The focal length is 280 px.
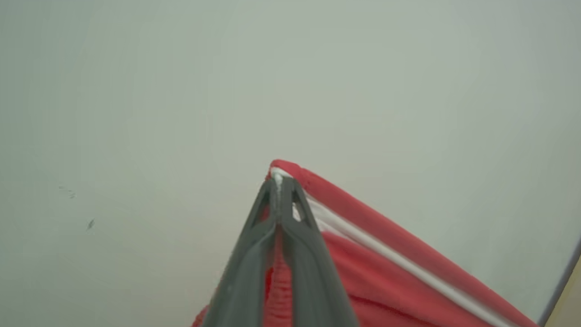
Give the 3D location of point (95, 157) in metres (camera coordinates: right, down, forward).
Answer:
(-0.191, -0.007, 0.252)

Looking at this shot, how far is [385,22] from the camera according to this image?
470 millimetres

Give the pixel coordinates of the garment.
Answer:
(409, 296)

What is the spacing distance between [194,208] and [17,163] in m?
0.170

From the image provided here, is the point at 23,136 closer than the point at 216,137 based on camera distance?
Yes

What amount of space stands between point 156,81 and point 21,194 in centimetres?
17.7

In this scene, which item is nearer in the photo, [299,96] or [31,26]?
[31,26]

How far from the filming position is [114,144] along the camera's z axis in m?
0.260

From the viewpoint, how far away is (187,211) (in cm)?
30.7

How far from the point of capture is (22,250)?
228 mm

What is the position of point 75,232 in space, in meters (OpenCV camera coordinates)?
(-0.214, 0.068, 0.250)

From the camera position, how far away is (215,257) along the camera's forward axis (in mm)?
330

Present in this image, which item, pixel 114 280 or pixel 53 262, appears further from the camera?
pixel 114 280

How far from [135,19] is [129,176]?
19.4cm

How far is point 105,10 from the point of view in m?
0.293

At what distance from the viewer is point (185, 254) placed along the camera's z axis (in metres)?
0.310

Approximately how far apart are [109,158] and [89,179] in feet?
0.092

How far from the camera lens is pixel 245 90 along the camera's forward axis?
39.7 cm
